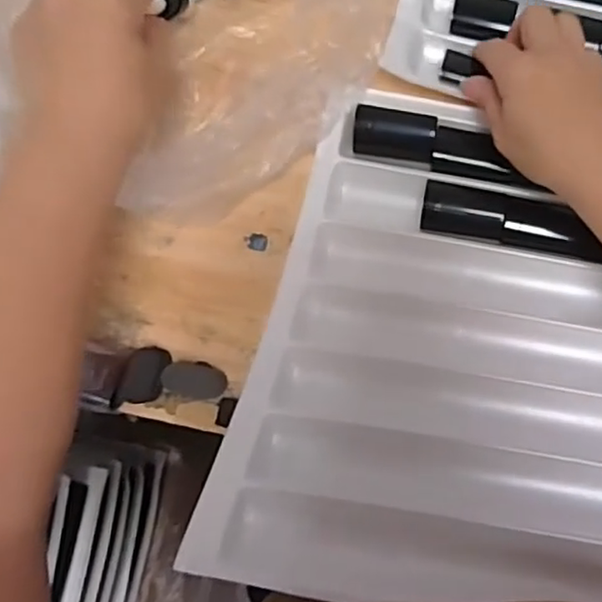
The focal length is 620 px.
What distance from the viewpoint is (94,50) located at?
0.38 m

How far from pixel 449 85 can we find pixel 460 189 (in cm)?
7.9

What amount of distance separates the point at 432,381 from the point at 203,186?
0.650 feet

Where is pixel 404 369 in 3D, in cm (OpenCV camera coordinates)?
(7.2, 4.4, 40.4)

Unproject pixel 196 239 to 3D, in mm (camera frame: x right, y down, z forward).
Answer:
(-62, -44, 473)

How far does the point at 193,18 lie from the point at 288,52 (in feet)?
0.26

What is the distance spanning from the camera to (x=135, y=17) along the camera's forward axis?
1.309 feet

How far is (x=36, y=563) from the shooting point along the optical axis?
0.34 metres

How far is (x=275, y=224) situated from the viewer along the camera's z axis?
0.47 m

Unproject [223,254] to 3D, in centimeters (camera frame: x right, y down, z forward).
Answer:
(-4.5, -3.3, 46.8)

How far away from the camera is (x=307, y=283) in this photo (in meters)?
0.43

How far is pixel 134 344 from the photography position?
0.47 m

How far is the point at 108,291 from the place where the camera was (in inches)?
19.25

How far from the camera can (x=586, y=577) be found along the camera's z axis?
32.9 centimetres

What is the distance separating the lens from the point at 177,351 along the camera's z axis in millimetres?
468
